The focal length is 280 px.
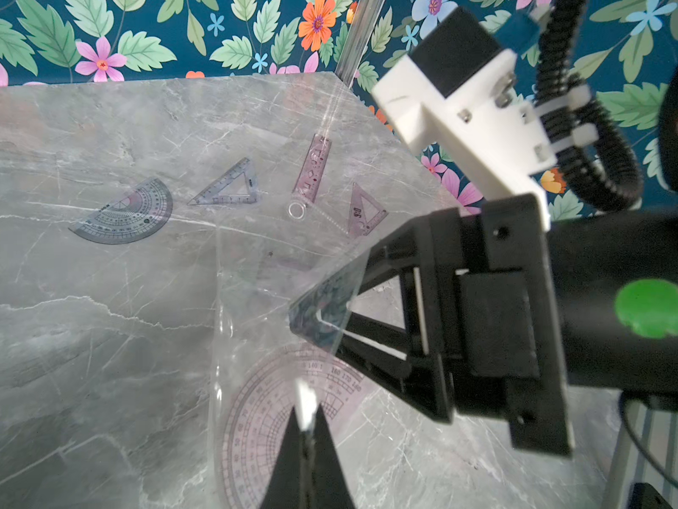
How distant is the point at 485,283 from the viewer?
0.092 meters

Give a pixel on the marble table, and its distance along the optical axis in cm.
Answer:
(50, 309), 20.6 cm

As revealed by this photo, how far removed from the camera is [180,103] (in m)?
0.388

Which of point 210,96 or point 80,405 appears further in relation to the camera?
point 210,96

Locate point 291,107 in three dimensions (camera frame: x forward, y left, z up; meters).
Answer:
(0.489, 0.086, 0.239)

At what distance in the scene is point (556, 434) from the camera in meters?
0.085

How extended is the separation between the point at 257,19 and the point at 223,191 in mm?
319

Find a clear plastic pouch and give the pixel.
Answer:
[266,282]

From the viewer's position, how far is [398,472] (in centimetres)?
25.0

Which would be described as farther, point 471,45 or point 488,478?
point 488,478

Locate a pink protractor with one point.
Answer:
(266, 423)

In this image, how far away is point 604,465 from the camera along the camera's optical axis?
0.342 m

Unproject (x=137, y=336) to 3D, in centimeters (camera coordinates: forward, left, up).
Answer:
(22.2, 17.0, -6.4)

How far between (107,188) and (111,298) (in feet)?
0.401

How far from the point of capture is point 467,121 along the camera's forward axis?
114 millimetres

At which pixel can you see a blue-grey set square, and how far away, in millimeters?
(229, 185), 345 millimeters

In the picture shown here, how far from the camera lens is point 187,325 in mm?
242

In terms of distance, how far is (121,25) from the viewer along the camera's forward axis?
0.349 meters

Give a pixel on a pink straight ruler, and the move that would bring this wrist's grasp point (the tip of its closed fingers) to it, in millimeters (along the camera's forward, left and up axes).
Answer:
(313,170), offset (328, 32, 168)

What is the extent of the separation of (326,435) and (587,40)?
0.563m

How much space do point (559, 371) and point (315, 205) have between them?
32.9 cm

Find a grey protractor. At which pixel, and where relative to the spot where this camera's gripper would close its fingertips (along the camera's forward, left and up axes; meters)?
(125, 213), offset (0.178, 0.211, 0.091)

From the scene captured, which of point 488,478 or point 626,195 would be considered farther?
point 488,478
